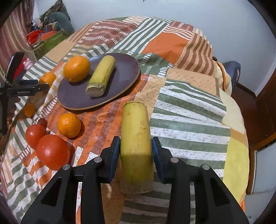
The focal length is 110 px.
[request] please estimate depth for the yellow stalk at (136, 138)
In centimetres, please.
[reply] ~9.5 cm.
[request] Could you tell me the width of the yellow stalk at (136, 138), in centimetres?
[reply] ~3.0 cm.
